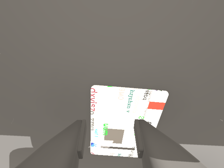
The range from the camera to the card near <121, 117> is one hundred thirty millimetres.
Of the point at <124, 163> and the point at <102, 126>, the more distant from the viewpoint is the point at <124, 163>.
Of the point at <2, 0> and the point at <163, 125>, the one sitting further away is the point at <163, 125>.
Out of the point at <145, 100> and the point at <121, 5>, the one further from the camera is the point at <145, 100>.
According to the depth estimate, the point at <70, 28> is ninety millimetres from the camera.
